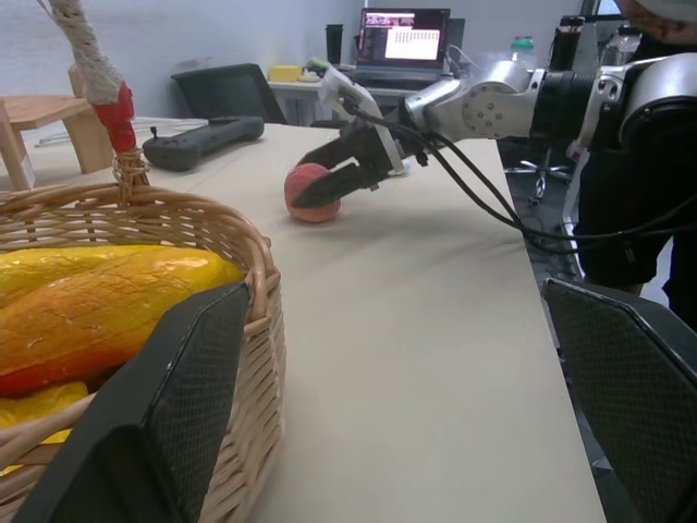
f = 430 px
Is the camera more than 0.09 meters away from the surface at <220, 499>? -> yes
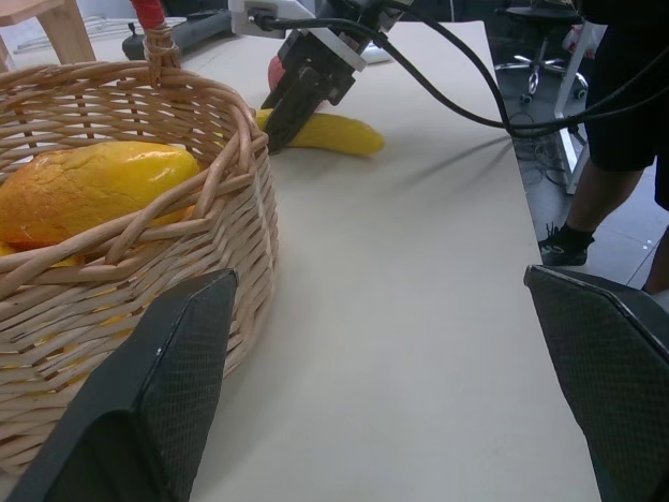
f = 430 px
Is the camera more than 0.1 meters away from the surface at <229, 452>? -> yes
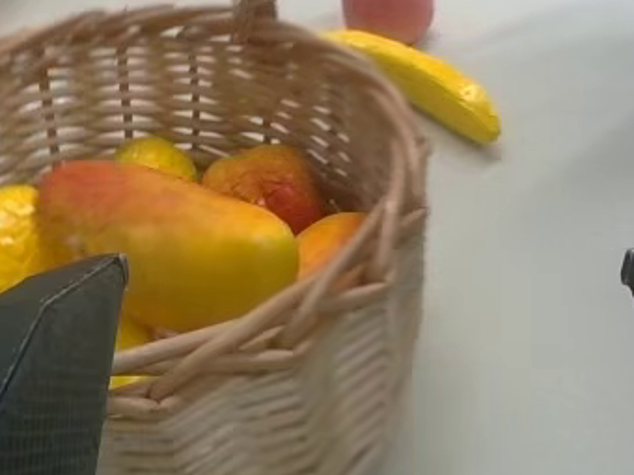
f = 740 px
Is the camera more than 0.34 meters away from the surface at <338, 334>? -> no
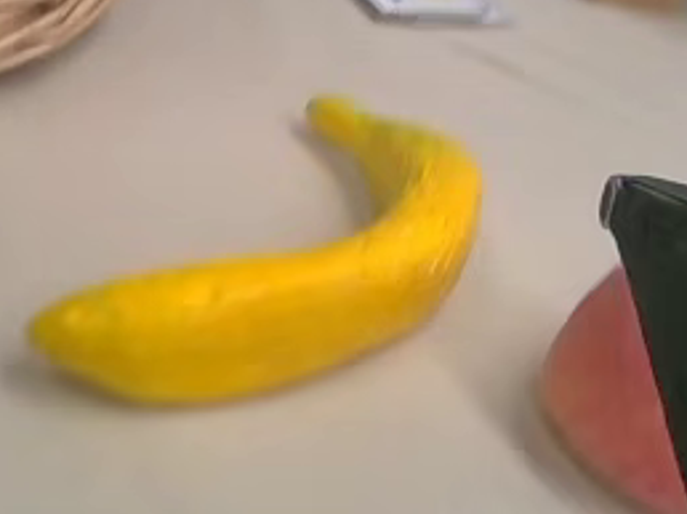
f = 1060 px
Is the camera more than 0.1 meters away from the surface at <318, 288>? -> yes
